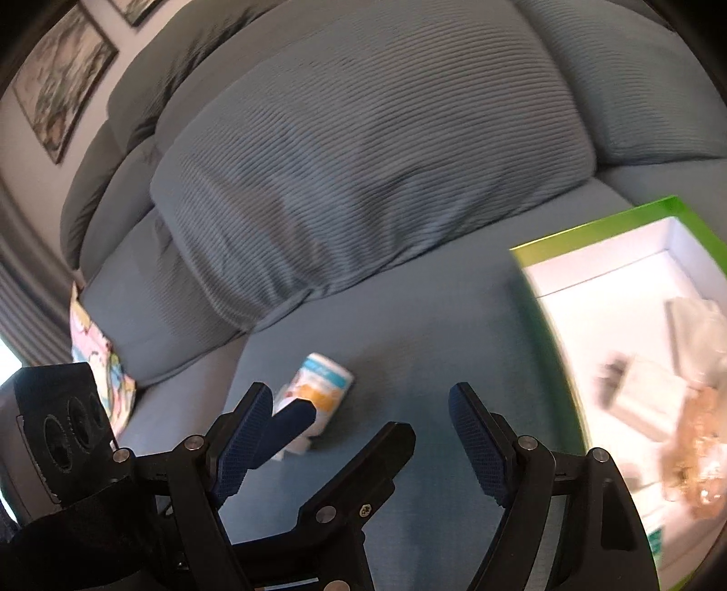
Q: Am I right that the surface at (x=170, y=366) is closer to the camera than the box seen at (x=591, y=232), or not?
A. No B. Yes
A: A
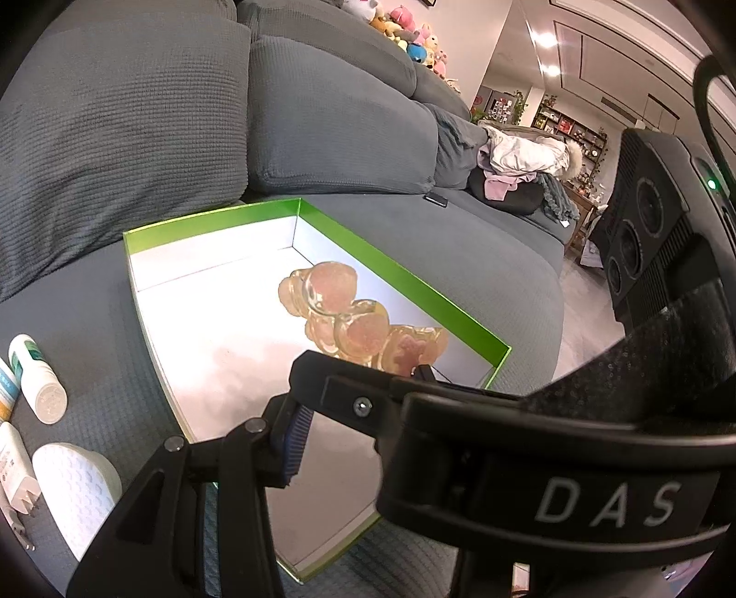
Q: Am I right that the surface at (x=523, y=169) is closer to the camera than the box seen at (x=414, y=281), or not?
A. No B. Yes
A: A
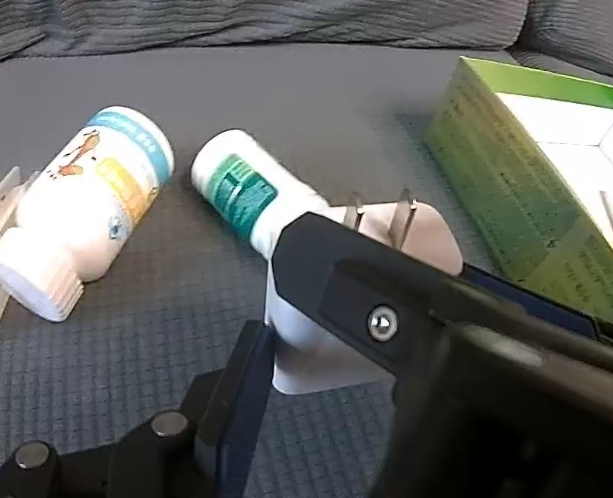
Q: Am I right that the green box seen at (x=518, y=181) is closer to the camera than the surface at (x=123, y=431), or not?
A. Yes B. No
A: B
